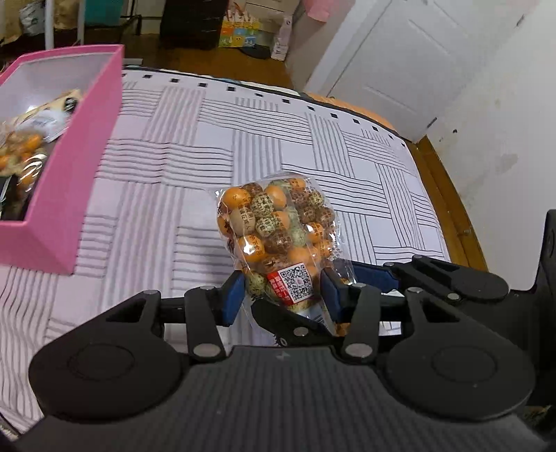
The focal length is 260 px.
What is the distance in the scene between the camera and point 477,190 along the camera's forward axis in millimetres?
1244

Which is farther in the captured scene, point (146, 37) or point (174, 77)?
point (146, 37)

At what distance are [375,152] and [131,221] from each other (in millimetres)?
445

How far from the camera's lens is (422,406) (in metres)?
0.037

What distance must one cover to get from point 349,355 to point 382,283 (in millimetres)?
115

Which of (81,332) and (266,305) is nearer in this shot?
(81,332)

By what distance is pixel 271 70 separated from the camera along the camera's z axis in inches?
56.11

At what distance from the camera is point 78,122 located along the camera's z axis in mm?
176

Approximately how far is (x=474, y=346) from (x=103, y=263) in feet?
0.938

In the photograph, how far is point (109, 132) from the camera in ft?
0.938

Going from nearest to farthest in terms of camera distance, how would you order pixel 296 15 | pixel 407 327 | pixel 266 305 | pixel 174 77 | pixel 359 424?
pixel 359 424, pixel 407 327, pixel 266 305, pixel 174 77, pixel 296 15

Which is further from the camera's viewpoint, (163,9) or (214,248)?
(163,9)

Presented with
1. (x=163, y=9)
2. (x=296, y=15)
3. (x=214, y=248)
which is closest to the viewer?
(x=214, y=248)

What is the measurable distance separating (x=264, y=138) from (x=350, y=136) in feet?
0.629

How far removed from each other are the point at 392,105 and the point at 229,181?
1.455 m

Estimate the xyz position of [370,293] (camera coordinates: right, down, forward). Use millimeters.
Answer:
(35, 31, 96)

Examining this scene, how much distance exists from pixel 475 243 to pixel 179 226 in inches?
62.94

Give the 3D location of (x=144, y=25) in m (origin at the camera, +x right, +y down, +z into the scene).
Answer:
(-0.856, -1.181, 1.124)

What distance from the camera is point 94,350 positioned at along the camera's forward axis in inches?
1.93

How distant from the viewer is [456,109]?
1343 millimetres

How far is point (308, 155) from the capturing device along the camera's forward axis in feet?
1.332

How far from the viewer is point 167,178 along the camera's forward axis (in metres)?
0.293

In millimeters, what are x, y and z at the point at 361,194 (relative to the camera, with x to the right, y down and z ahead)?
(129, -32, 405)
